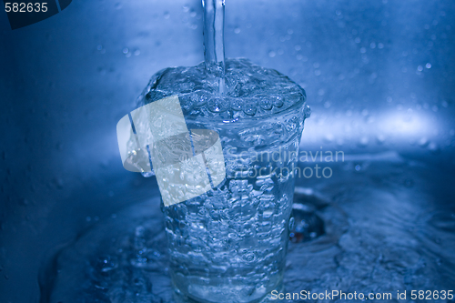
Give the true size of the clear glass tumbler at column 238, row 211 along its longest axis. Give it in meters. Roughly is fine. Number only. 0.12
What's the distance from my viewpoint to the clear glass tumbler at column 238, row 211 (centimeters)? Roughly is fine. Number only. 30
